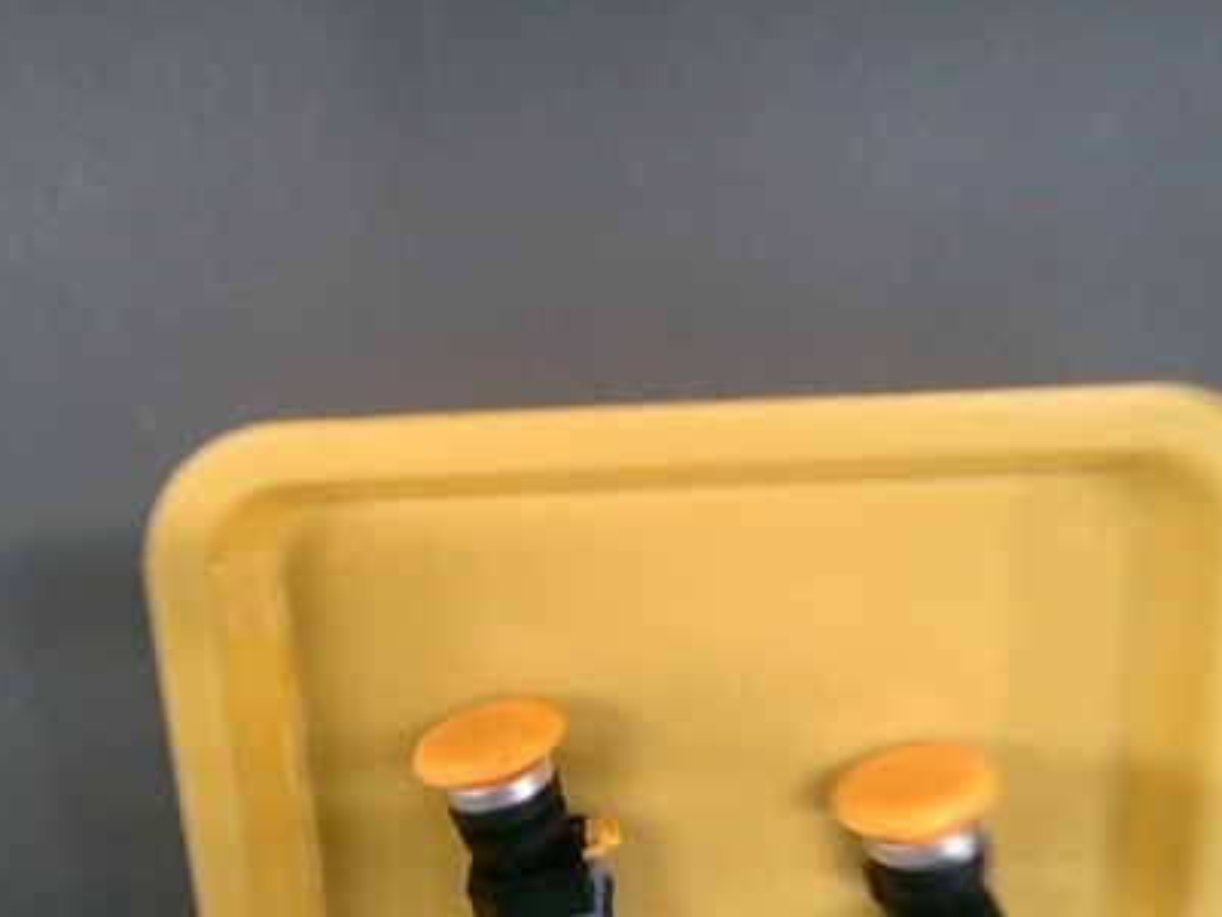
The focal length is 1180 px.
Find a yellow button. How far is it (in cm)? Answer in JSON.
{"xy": [924, 790], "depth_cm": 29.0}
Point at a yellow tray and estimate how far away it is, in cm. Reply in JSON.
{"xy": [754, 592], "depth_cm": 30.5}
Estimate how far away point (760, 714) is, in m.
0.31
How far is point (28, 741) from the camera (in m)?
0.34
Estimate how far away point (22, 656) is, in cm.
32.9
